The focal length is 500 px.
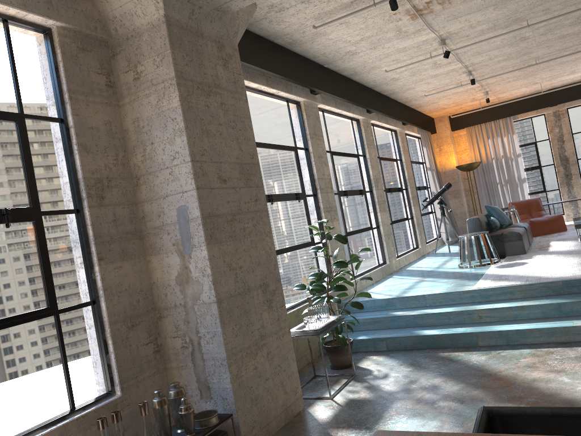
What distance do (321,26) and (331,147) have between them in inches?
91.6

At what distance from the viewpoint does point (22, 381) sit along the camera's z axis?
288 centimetres

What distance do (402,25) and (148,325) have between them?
4.56 m

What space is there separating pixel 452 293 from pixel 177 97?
391 centimetres

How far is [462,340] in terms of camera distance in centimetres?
512

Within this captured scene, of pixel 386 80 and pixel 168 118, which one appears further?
pixel 386 80

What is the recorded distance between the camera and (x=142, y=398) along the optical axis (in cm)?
351

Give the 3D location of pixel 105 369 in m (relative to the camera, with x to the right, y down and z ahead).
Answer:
(-1.24, 1.02, 3.37)

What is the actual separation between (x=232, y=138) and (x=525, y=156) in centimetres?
1072

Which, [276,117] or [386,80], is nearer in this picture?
[276,117]

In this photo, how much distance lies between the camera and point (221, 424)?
3290 mm

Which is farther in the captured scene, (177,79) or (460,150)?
(460,150)

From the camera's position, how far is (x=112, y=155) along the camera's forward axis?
12.0ft

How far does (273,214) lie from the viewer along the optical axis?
5645 millimetres

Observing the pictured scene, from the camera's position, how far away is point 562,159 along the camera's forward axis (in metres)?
12.2

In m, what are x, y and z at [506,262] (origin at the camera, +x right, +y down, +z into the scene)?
(3.14, 0.65, 7.31)

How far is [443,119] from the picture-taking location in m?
12.9

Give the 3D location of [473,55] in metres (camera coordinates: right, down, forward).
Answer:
(2.87, -2.55, 7.89)

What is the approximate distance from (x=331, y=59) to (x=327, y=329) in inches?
154

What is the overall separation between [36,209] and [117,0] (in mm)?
1611

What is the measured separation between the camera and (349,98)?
7655 mm

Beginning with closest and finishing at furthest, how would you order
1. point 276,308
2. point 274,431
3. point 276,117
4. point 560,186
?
point 274,431 < point 276,308 < point 276,117 < point 560,186

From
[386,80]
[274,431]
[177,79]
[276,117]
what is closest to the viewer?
[177,79]
